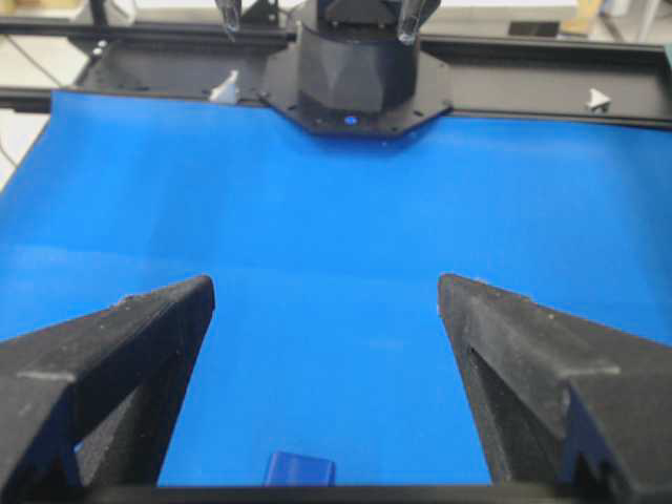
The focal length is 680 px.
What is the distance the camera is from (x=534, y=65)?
799 mm

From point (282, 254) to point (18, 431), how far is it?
19.10 inches

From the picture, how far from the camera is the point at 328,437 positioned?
17.51 inches

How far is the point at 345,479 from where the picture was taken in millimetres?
424

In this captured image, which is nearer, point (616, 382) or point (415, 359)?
point (616, 382)

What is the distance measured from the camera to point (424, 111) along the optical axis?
687mm

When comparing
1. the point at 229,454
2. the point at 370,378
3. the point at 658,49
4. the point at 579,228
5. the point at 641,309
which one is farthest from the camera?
the point at 658,49

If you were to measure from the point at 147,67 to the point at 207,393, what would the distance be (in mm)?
461

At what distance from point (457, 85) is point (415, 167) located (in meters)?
0.164

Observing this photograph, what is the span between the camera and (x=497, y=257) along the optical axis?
0.570 metres

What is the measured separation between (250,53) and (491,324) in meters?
0.748

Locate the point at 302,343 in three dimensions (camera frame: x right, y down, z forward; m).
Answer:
(-0.022, 0.061, 0.499)

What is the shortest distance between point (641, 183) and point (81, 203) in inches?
20.22

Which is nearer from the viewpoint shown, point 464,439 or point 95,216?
point 464,439

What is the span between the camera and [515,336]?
0.368 ft

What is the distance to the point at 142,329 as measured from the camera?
4.41 inches

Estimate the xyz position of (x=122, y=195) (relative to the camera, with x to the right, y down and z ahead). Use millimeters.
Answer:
(-187, -57, 607)

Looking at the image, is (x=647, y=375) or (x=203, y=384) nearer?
(x=647, y=375)

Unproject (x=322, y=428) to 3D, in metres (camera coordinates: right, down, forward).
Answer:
(-0.006, 0.111, 0.449)

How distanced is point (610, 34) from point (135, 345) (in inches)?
93.14

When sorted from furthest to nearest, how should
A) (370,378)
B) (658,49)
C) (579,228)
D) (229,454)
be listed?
(658,49)
(579,228)
(370,378)
(229,454)

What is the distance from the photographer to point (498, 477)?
0.405ft

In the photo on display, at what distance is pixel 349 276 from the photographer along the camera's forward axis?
0.549m
